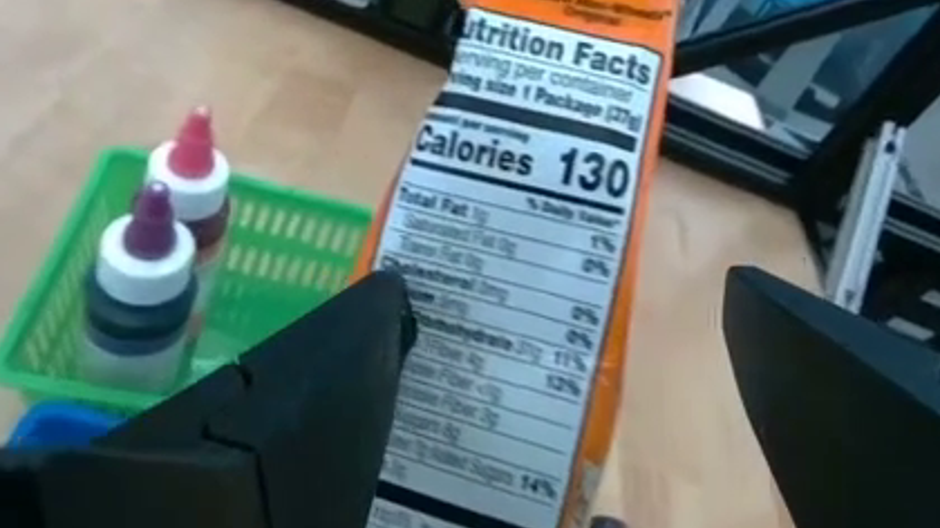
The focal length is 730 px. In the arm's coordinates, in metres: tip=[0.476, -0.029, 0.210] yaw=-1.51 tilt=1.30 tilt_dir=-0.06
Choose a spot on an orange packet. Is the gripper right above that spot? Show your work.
Orange packet: at (506, 229)
Going straight down, the gripper lands at: (556, 292)
Gap right in the picture: about -0.010 m
Gap up in the picture: about 0.004 m
Picture right, in the arm's axes = (cos(yaw), sin(yaw)) = (cos(-1.51), sin(-1.51)) = (0.061, -0.998)
Picture up, in the arm's axes = (-sin(yaw), cos(yaw)) = (0.998, 0.061)
Move = gap right * picture right + gap up * picture up = -0.010 * (0.061, -0.998) + 0.004 * (0.998, 0.061) = (0.003, 0.010) m
New position = tip + move = (0.476, -0.029) + (0.003, 0.010) = (0.479, -0.019) m
Length of the move = sqrt(0.003^2 + 0.010^2) = 0.010 m
Lined up (within 0.02 m)? 0.010 < 0.02, so yes
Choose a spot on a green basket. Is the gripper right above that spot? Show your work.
Green basket: at (296, 233)
Going straight down, the gripper lands at: (556, 292)
Gap right in the picture: about -0.035 m
Gap up in the picture: about 0.166 m
Picture right, in the arm's axes = (cos(yaw), sin(yaw)) = (cos(-1.51), sin(-1.51)) = (0.061, -0.998)
Picture up, in the arm's axes = (-sin(yaw), cos(yaw)) = (0.998, 0.061)
Move = gap right * picture right + gap up * picture up = -0.035 * (0.061, -0.998) + 0.166 * (0.998, 0.061) = (0.164, 0.045) m
New position = tip + move = (0.476, -0.029) + (0.164, 0.045) = (0.640, 0.016) m
Length of the move = sqrt(0.164^2 + 0.045^2) = 0.170 m
Lined up (within 0.02 m)? 0.170 >= 0.02, so no
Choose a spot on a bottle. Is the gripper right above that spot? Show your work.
Bottle: at (142, 280)
Going straight down, the gripper lands at: (556, 292)
Gap right in the picture: about -0.075 m
Gap up in the picture: about 0.075 m
Picture right, in the arm's axes = (cos(yaw), sin(yaw)) = (cos(-1.51), sin(-1.51)) = (0.061, -0.998)
Picture up, in the arm's axes = (-sin(yaw), cos(yaw)) = (0.998, 0.061)
Move = gap right * picture right + gap up * picture up = -0.075 * (0.061, -0.998) + 0.075 * (0.998, 0.061) = (0.070, 0.079) m
New position = tip + move = (0.476, -0.029) + (0.070, 0.079) = (0.546, 0.050) m
Length of the move = sqrt(0.070^2 + 0.079^2) = 0.106 m
Lined up (within 0.02 m)? 0.106 >= 0.02, so no
